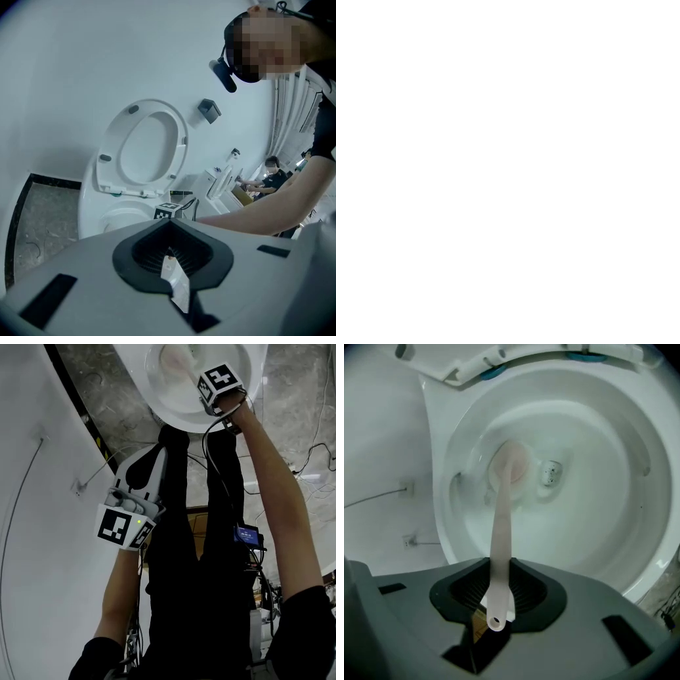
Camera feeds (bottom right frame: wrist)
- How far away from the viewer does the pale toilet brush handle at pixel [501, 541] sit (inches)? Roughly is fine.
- 4 inches.
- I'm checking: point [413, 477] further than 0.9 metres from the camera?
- No.
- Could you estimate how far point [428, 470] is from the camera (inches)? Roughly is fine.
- 18 inches.
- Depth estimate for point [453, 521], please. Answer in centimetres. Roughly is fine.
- 19 centimetres.
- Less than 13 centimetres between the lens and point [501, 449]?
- No.
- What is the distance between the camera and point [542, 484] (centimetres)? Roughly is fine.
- 30 centimetres.
